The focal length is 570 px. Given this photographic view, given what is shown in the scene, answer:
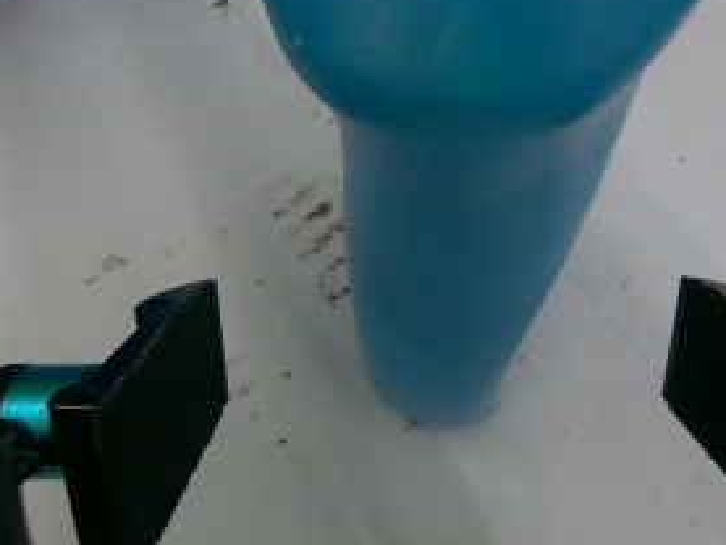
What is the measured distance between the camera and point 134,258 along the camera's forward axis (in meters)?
0.218

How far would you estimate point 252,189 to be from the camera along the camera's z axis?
22.7cm

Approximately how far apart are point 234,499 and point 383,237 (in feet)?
0.418

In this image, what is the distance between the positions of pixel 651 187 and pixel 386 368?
13.9 centimetres

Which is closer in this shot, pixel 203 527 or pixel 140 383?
pixel 140 383

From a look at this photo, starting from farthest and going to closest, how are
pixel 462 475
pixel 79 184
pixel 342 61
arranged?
pixel 79 184, pixel 462 475, pixel 342 61

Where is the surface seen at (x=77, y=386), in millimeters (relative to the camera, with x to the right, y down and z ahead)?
(-34, 14, 69)

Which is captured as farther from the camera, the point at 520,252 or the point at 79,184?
the point at 79,184

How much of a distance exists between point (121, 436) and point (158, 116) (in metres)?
0.209

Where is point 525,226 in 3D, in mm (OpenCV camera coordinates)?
(21, -6, 71)

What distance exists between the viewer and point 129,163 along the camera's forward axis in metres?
0.239

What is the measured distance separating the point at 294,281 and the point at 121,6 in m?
0.183

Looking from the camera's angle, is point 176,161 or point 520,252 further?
point 176,161

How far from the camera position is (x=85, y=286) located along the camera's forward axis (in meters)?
0.214

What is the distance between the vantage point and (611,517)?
0.529ft

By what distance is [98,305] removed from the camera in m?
0.210

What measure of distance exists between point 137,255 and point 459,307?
0.162 m

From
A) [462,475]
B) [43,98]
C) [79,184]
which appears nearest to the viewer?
[462,475]

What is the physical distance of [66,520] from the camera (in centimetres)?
17.7

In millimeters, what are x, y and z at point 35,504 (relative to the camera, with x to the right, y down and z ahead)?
(-102, 72, 180)

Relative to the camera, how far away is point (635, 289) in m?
0.192

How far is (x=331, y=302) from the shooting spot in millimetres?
201

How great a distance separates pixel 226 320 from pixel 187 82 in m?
0.119
